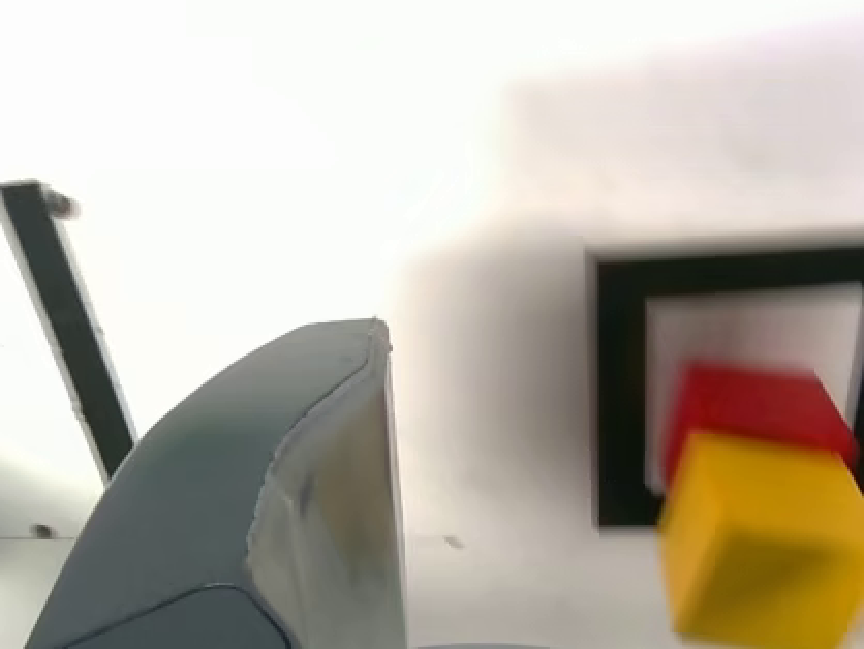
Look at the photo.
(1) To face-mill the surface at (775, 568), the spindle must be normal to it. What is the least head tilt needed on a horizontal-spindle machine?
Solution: 87°
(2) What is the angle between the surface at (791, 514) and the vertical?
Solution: 1°
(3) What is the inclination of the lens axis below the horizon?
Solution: 64°
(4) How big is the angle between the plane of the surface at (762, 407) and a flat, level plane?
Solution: 89°
